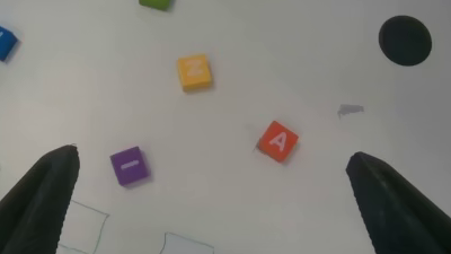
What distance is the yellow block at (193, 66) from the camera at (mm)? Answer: 368
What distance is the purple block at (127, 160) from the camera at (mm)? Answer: 353
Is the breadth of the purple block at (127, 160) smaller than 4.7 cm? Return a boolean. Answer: True
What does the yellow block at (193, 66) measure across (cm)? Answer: 3.1
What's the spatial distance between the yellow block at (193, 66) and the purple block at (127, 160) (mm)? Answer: 116
